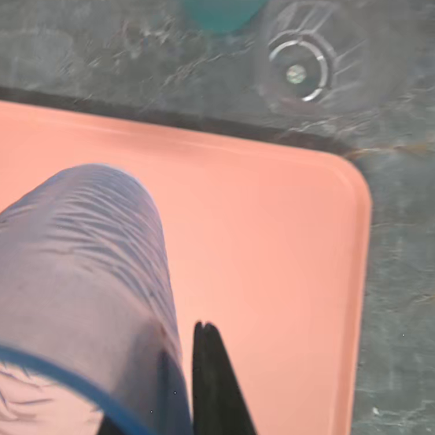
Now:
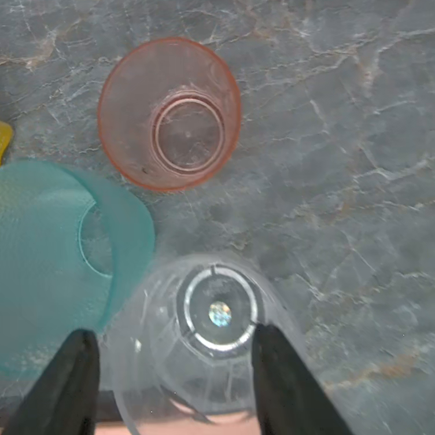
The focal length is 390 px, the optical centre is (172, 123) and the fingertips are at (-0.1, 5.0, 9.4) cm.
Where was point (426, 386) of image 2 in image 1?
[434, 164]
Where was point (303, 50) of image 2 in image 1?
out of view
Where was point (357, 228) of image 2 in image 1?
[417, 43]
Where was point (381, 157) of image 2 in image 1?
out of view
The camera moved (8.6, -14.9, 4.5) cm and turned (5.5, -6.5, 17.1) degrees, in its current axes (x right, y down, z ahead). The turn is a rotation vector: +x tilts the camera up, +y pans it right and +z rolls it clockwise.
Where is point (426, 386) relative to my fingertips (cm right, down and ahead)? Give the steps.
Match in image 1: (434, 164)
Lens distortion: small
Corrected for the turn = (434, 164) rotated by (-5.5, 6.5, -17.1) degrees = (511, 113)
Shift in y = 113 - 386 = -273 px
Pixels from centre = 113 - 123 = -10 px
Depth = (focal length · move down - pixels from centre · move ahead) / shift = (390 · (-14.9) - (-10) · 4.5) / (-273) = (-5811 - (-45)) / (-273) = -5766 / (-273) = 21.1 cm
Right of the camera ≈ 13.8 cm
Down from the camera ≈ 13.4 cm
From the fingertips = (right, down, depth) - fingertips = (13.8, 13.4, 21.1) - (-0.1, 5.0, 9.4) = (13.9, 8.4, 11.7) cm
Would closing now pinch that exact spot? no
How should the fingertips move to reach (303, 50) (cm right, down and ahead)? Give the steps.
Match in image 1: out of view, so can't triangulate
Depth by eye ≈ 26.4 cm
Right of the camera ≈ 8.9 cm
Down from the camera ≈ -4.7 cm
From the fingertips = (right, down, depth) - fingertips = (8.9, -4.7, 26.4) - (-0.1, 5.0, 9.4) = (9.0, -9.7, 17.0) cm
Would closing now pinch that exact spot? no
